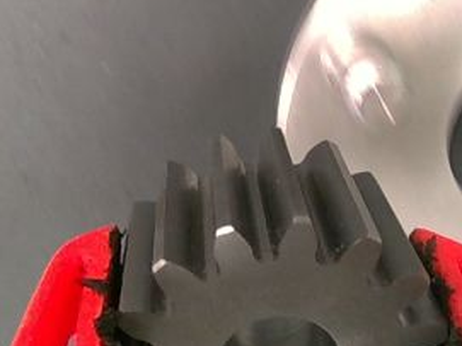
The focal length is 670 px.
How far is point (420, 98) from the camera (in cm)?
17.2
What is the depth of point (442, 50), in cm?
16.7
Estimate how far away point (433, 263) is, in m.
0.083
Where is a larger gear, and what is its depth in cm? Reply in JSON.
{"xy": [277, 304], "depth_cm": 7.7}
